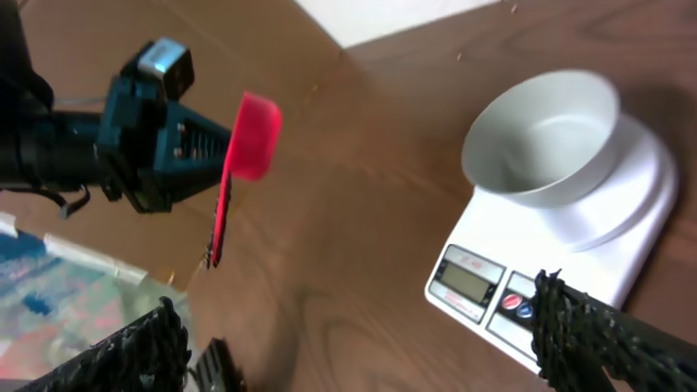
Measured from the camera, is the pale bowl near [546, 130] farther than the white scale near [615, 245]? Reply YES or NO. YES.
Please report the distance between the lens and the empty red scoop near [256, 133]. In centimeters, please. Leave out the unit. 22.6
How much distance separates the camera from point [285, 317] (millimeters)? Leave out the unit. 545
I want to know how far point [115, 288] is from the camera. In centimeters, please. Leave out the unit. 88.8
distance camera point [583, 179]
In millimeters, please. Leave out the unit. 249
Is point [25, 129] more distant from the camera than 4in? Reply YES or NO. YES.
